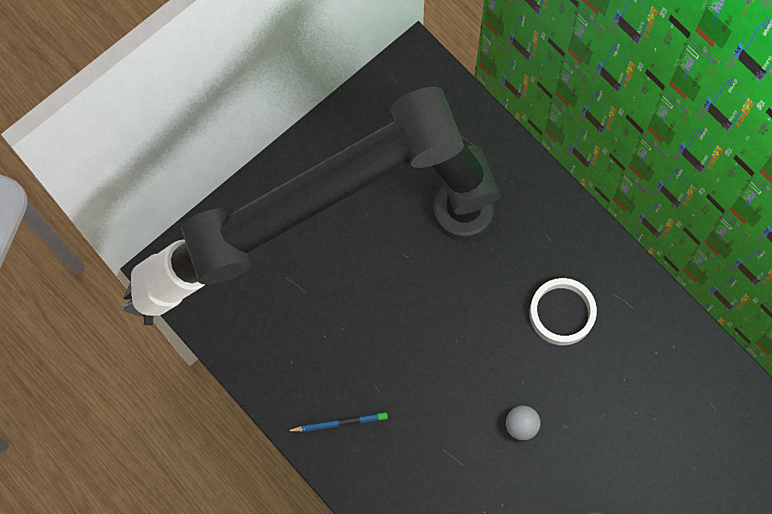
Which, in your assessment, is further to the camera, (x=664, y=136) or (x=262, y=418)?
(x=664, y=136)

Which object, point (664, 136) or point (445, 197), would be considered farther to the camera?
point (664, 136)

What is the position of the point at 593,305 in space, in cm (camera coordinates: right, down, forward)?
(29.4, 6.9, 190.5)

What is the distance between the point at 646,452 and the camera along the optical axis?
1.872 metres

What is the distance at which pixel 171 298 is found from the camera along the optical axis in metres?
1.707

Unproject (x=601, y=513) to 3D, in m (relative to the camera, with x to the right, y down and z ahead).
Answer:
(0.286, 0.340, 1.773)

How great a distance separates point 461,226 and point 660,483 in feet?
1.493

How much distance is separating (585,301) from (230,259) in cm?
57.8

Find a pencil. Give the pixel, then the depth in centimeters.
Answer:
(341, 422), 187.9 centimeters

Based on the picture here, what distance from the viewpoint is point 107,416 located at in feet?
8.593

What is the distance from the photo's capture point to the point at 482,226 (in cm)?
192.7

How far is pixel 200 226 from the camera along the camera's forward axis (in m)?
1.608

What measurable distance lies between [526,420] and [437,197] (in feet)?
1.140

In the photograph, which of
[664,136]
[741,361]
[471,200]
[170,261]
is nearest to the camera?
[170,261]

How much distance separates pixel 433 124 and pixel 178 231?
0.570 m

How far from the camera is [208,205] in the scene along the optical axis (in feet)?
6.486

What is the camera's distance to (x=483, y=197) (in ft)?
5.899

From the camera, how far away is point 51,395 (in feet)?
8.634
